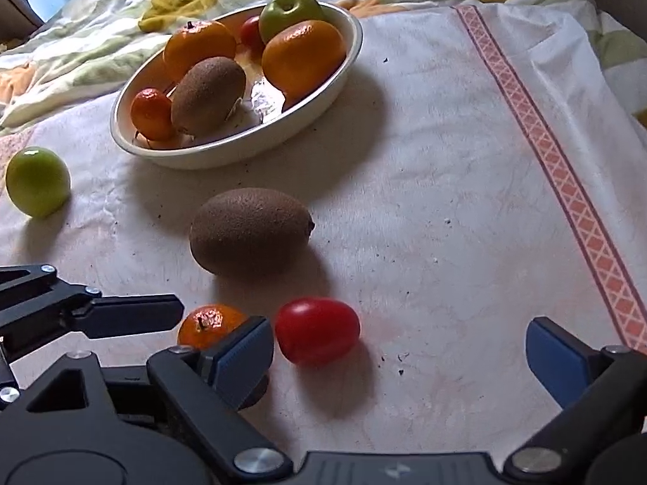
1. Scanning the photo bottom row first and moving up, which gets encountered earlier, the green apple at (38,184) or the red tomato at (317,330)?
the red tomato
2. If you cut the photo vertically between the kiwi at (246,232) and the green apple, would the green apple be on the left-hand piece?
yes
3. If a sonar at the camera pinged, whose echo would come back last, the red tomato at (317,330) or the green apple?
the green apple
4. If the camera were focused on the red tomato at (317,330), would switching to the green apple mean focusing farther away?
yes
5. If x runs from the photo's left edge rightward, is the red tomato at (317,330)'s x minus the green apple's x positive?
yes
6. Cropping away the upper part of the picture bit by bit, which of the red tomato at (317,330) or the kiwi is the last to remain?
the red tomato
